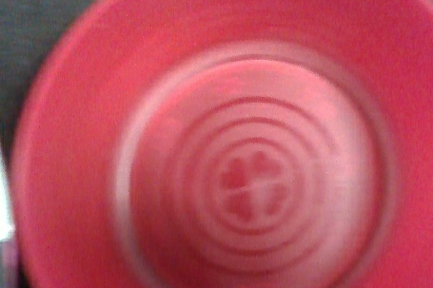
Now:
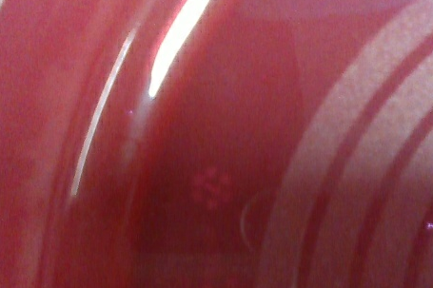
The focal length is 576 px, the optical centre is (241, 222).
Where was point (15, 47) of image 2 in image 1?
out of view
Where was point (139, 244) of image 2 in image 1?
out of view
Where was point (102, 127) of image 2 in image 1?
out of view
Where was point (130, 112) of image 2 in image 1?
out of view
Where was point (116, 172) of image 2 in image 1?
out of view
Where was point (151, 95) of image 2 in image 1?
out of view
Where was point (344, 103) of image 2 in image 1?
out of view
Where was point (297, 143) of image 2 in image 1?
out of view
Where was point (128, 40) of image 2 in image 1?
out of view
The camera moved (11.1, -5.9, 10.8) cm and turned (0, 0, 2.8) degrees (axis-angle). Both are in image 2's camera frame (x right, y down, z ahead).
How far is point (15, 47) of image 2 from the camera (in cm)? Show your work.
Same point in image 1: out of view, so can't triangulate
Depth by eye ~ 6.3 cm
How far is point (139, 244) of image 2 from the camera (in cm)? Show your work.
Same point in image 1: out of view, so can't triangulate
Depth by eye ~ 7.8 cm
